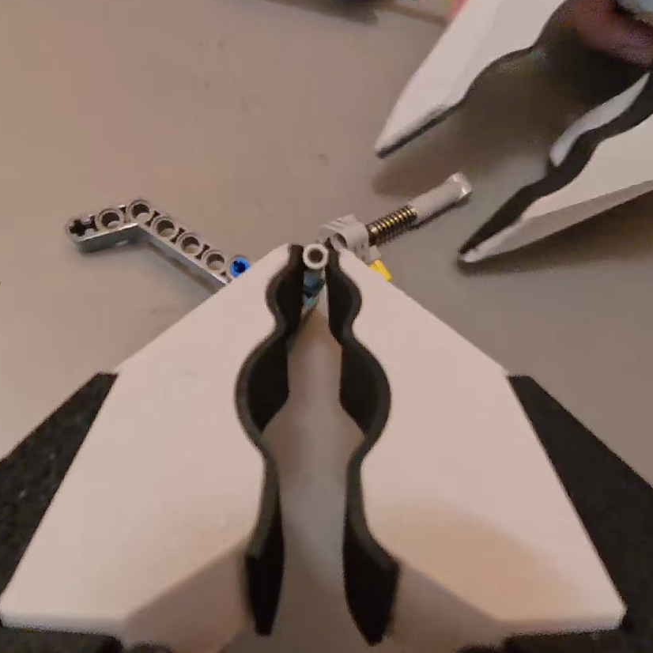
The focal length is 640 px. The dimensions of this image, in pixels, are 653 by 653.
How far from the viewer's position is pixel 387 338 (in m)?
0.105

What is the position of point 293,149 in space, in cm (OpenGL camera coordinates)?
(-1.1, 5.8, -20.4)

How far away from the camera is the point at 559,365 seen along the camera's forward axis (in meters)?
0.209

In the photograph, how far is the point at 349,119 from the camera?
0.705 ft

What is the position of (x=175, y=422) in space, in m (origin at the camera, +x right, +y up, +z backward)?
(-0.021, -0.013, -0.088)

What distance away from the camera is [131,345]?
0.548ft

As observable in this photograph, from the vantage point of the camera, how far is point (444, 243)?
0.211 metres

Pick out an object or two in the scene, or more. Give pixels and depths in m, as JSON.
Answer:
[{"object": "shock absorber", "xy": [404, 218], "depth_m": 0.202}, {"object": "grey angled beam", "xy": [156, 233], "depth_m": 0.172}]

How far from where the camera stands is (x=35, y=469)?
80mm

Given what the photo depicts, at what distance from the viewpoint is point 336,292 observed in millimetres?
125

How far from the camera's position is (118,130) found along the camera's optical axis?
0.186 m
